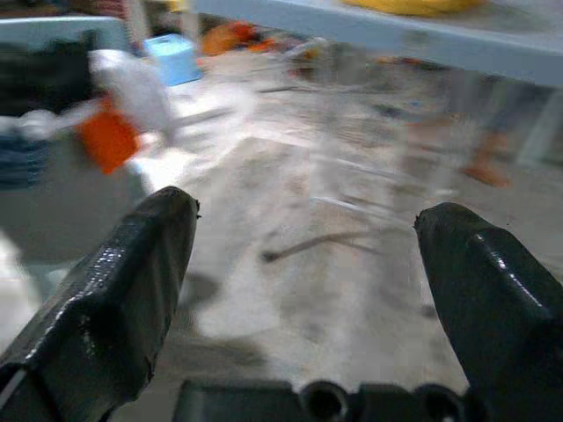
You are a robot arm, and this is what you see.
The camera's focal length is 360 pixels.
The photo places point (363, 356) at a depth of 930 mm.
From the lens, point (106, 104) is about 593 mm away.
Judging by eye, point (230, 284) is 1093 mm from the camera.
The estimated depth of point (210, 312) from the camera is 1019 mm.
